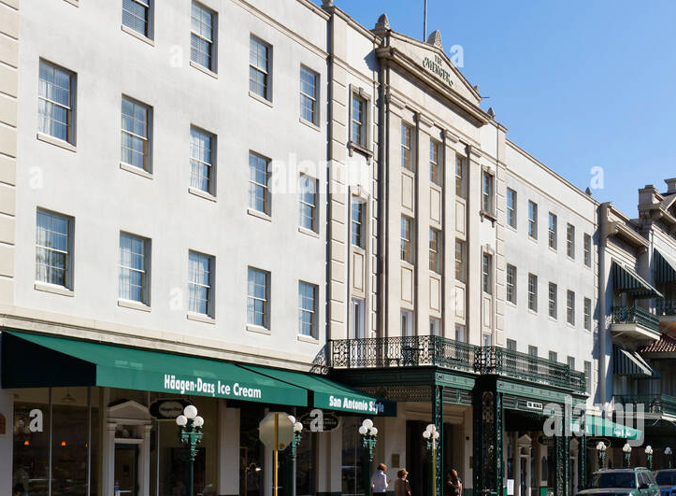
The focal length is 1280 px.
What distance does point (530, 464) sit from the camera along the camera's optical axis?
52916 mm

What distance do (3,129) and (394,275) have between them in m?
17.3

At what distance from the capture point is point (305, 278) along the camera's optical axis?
1359 inches

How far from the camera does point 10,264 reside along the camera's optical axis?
77.6 ft

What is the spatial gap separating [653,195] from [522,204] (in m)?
23.4

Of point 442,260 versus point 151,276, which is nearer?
point 151,276

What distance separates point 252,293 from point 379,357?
16.4 ft

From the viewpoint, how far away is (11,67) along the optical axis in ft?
79.0

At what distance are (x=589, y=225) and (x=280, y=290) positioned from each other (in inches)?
1253

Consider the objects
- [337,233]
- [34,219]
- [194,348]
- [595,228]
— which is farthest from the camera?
[595,228]

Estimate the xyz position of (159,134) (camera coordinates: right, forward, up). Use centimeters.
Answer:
(-397, 2827, 251)

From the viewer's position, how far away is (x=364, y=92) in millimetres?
37869

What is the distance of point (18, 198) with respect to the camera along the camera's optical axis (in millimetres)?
24050

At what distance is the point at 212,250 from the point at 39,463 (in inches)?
295

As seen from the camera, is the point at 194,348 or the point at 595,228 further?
the point at 595,228

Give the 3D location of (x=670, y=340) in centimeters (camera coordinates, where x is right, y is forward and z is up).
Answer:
(1851, 7148, -514)

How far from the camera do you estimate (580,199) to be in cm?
6087

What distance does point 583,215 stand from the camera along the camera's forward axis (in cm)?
6114

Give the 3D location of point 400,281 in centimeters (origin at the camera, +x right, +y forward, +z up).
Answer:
(193, 3950, -104)

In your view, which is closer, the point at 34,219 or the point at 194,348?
the point at 34,219

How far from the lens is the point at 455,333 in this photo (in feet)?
144

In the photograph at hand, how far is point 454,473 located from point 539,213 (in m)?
19.8

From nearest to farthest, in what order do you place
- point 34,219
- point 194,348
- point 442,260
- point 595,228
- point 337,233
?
point 34,219 < point 194,348 < point 337,233 < point 442,260 < point 595,228
